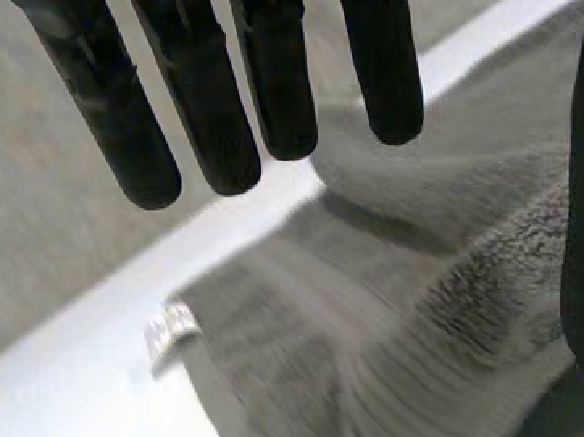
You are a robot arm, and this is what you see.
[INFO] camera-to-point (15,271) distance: 69.8 cm.
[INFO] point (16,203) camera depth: 68.7 cm.
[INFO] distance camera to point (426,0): 77.4 cm.
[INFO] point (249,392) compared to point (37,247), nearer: Point (249,392).
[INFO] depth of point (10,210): 68.7 cm.
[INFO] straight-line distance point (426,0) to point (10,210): 52.5 cm.
